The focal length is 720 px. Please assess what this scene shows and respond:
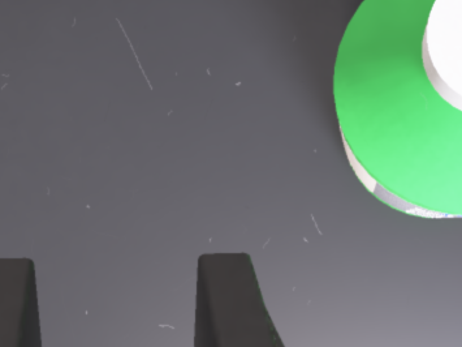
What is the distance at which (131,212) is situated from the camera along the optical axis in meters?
0.312

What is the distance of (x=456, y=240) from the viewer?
0.289 meters

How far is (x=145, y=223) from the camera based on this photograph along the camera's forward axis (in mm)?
311

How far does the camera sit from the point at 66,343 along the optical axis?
31.3 centimetres

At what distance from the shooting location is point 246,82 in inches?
12.09

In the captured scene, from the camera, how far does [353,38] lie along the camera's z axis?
192 mm

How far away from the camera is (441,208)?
189 millimetres

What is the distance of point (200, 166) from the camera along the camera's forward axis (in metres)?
0.308
